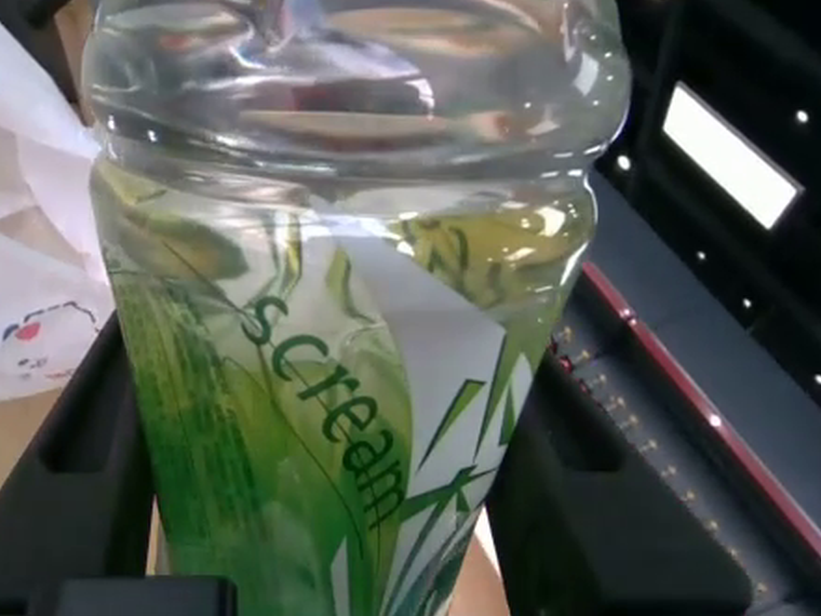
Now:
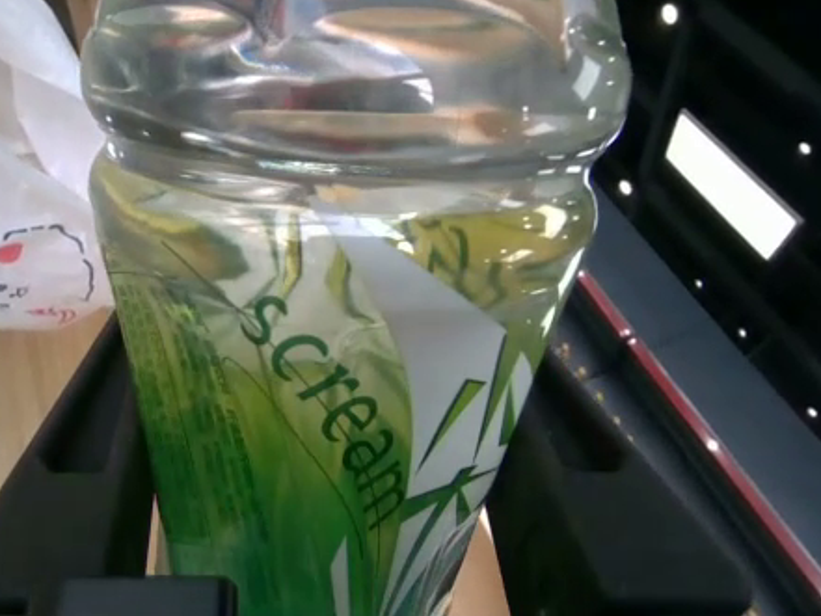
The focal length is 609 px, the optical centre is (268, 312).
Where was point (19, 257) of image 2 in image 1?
[38, 334]
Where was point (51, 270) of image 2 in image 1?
[66, 341]
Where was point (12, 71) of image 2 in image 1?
[16, 138]
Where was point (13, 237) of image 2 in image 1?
[33, 318]
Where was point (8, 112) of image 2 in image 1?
[14, 172]
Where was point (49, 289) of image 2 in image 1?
[65, 356]
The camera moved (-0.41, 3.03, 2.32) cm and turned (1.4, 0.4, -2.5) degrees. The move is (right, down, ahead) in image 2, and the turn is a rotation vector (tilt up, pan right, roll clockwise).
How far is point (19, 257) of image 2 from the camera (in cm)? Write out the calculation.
In image 1: (38, 334)
Lens distortion: small
Without the rotation = (38, 334) rotated by (-1.4, -0.4, 2.5) degrees = (32, 339)
Shift in y = 339 - 257 = 82 px
Pixels from centre = 339 - 312 = 27 px
Depth = (focal length * move down - pixels from centre * move ahead) / shift = (609 * 3.03 - 27 * 2.32) / 82 = (1845.27 - 62.64) / 82 = 1782.63 / 82 = 21.7 cm
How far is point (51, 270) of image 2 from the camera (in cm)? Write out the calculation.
In image 1: (66, 341)
Lens distortion: small
Without the rotation = (66, 341) rotated by (-1.4, -0.4, 2.5) degrees = (60, 347)
Shift in y = 347 - 270 = 77 px
Pixels from centre = 347 - 312 = 35 px
Depth = (focal length * move down - pixels from centre * move ahead) / shift = (609 * 3.03 - 35 * 2.32) / 77 = (1845.27 - 81.2) / 77 = 1764.07 / 77 = 22.9 cm
